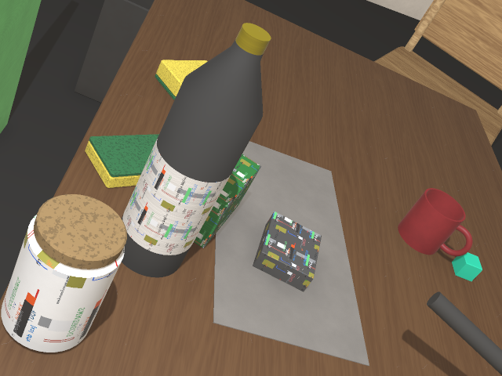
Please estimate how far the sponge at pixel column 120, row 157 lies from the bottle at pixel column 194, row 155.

23.3 cm.

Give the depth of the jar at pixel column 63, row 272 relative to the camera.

55.8 cm.

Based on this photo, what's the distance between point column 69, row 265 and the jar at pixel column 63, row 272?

0.9 cm.

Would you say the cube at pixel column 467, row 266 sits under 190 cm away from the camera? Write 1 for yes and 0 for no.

1

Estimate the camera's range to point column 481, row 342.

76.1 cm.

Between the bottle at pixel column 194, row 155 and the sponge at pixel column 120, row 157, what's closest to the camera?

The bottle.

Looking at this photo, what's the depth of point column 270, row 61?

134.3 cm.

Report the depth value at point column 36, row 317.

59.4 cm.

